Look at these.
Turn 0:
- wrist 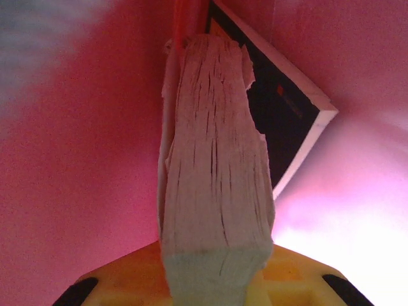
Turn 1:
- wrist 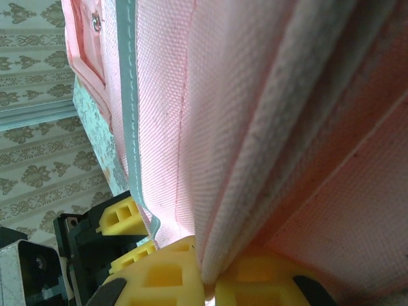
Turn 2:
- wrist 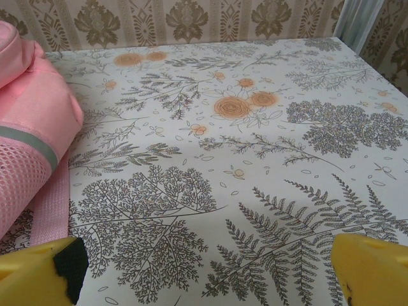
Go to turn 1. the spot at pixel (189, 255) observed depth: 74 mm
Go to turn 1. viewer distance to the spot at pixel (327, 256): 65 mm
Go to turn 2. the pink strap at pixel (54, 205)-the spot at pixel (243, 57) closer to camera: the pink strap at pixel (54, 205)
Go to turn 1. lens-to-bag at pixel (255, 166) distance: 53 mm
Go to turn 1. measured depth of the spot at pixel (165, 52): 80 mm
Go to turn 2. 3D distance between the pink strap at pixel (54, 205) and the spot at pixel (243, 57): 301 mm
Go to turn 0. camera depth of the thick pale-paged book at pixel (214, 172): 61 mm
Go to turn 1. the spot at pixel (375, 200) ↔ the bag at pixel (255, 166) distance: 28 mm
